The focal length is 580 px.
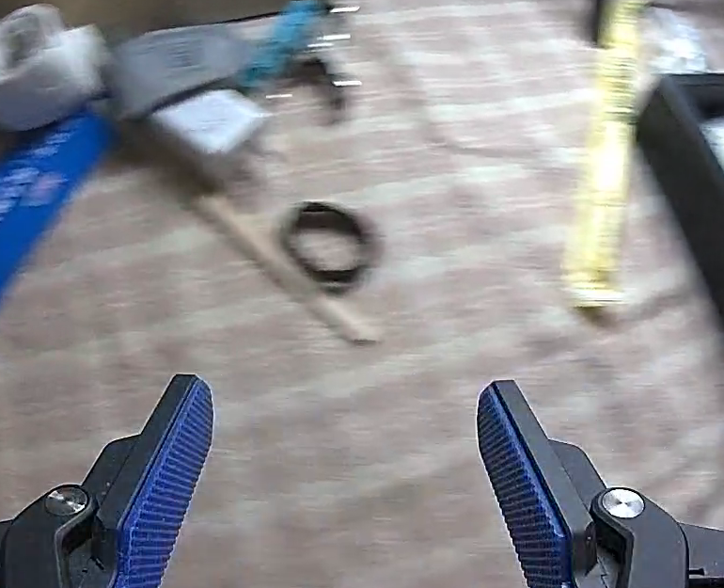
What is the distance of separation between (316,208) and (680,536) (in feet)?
0.685

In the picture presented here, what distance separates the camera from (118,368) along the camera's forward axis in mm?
221

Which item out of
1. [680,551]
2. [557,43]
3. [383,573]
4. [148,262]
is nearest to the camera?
[680,551]

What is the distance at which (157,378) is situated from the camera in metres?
0.222

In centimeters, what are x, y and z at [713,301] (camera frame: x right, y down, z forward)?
(17.8, 0.8, 25.7)

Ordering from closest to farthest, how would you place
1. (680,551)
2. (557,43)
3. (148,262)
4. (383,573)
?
(680,551), (383,573), (148,262), (557,43)

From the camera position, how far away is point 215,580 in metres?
0.195

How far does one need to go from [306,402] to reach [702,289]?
204mm

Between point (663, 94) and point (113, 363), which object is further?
point (663, 94)

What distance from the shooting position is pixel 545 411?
0.764 feet

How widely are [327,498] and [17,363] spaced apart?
140 mm

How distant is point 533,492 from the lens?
0.085 metres

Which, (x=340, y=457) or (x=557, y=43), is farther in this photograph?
(x=557, y=43)

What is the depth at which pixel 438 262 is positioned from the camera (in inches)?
10.01

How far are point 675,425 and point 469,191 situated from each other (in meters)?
0.149

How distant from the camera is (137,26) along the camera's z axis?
27.5cm

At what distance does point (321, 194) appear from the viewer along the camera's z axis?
26.1 cm

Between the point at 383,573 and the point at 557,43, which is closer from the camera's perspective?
the point at 383,573

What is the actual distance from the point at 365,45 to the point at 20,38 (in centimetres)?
18.6

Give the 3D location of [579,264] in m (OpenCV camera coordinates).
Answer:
(0.102, -0.012, 0.260)

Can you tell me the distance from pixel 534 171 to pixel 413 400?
0.132m

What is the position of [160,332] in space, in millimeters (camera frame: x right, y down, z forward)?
(-82, 17, 229)

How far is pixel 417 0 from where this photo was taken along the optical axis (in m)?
0.324
